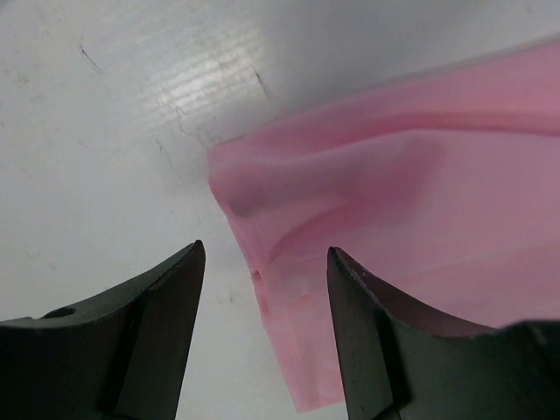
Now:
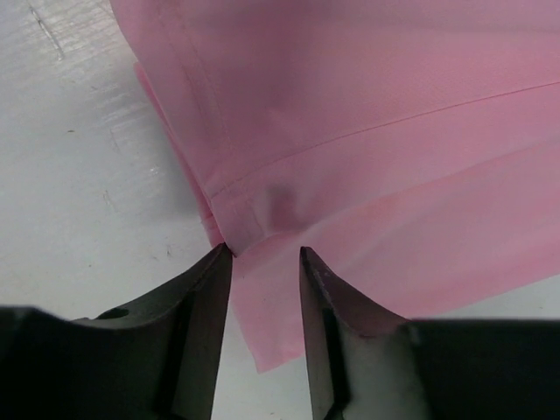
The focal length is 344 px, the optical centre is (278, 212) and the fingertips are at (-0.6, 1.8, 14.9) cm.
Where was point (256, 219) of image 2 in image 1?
[295, 279]
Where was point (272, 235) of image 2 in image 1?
[309, 293]
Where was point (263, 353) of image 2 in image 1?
[302, 394]
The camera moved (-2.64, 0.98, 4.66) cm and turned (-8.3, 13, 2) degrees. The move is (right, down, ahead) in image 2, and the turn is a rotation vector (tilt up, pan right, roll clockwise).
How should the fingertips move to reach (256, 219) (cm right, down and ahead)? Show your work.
Same point in image 1: (295, 279)
Lens distortion: small
Without the rotation = (295, 279) rotated by (8.3, -13, -2) degrees = (218, 229)
Shift in x = 218 - 256 = -38 px
Pixels from centre = 218 - 278 = -60 px
Depth = (focal length × move right - pixels from centre × move ahead) / shift = (344 × (-2.64) - (-60) × 4.66) / (-38) = (-908.16 - (-279.6)) / (-38) = -628.56 / (-38) = 16.5 cm
Right of the camera = (x - centre x) × depth / focal length = (256 - 278) × 16.5 / 344 = -1.1 cm
Down from the camera = (y - centre y) × depth / focal length = (219 - 212) × 16.5 / 344 = 0.3 cm
Offset = (right, down, depth) - fingertips = (-1.1, 0.3, 16.5) - (-0.6, 1.8, 14.9) = (-0.5, -1.5, 1.6) cm
Is that point where the fingertips would close? no
